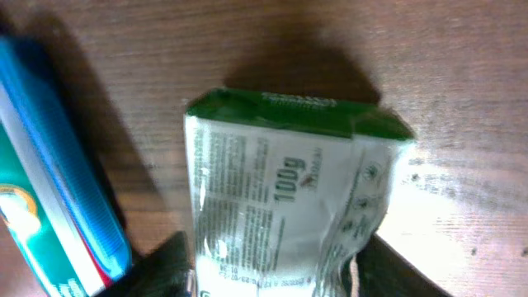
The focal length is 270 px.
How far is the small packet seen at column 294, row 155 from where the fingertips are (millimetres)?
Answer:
approx. 50 millimetres
